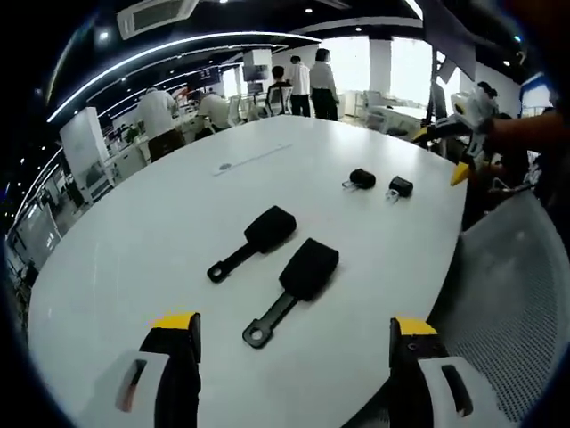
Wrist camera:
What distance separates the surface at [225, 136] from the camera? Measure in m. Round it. ~0.87 metres
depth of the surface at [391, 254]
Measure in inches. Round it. ~11 inches
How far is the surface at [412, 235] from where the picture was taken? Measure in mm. ~293 millimetres
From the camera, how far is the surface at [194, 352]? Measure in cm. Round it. ~7 centimetres
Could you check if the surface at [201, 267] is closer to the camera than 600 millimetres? yes
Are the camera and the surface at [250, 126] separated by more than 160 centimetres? no
